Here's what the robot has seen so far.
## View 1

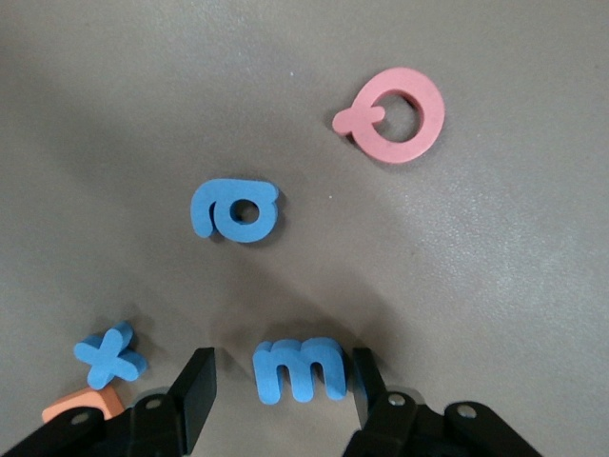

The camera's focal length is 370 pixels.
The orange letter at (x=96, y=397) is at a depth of 15.7 centimetres.
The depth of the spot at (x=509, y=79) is 13.1 centimetres.
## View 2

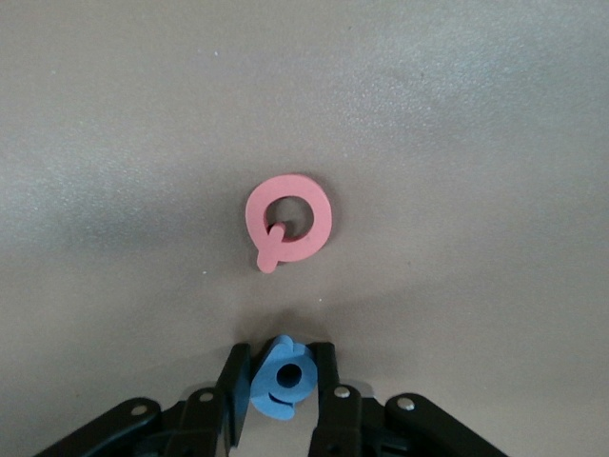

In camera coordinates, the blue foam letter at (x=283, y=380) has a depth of 15.4 centimetres.
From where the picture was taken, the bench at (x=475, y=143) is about 13.8 centimetres away.
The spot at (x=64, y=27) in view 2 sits 13.1 centimetres from the camera.
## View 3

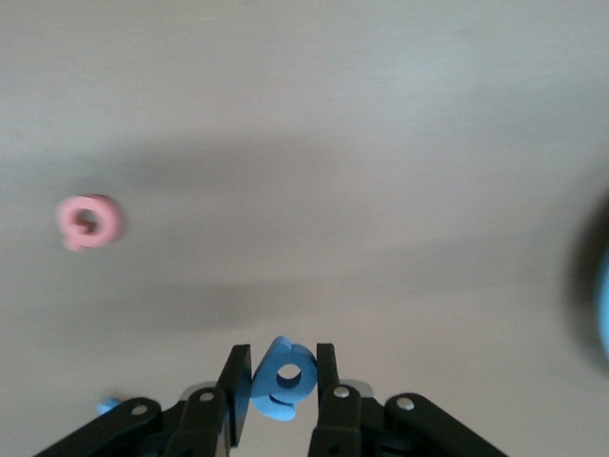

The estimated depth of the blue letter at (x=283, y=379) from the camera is 15.6 centimetres.
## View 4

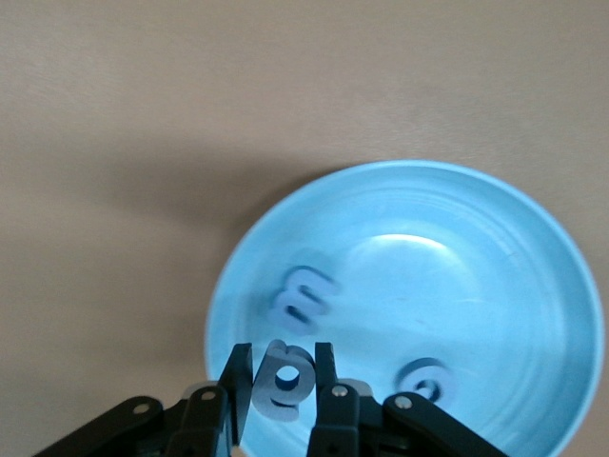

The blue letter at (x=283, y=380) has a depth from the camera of 15.6 centimetres.
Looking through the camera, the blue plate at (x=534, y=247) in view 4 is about 18.5 centimetres away.
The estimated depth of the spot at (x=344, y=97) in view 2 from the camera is 13.5 centimetres.
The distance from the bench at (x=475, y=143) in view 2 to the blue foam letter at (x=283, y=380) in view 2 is 12.2 centimetres.
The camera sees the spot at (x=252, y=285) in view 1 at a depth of 15.1 centimetres.
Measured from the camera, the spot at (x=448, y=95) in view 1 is 13.4 centimetres away.
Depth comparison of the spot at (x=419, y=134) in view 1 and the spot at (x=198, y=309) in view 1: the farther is the spot at (x=198, y=309) in view 1.
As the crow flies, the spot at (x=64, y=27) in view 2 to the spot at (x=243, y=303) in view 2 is 12.1 centimetres.
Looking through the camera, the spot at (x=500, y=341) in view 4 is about 20.0 centimetres away.
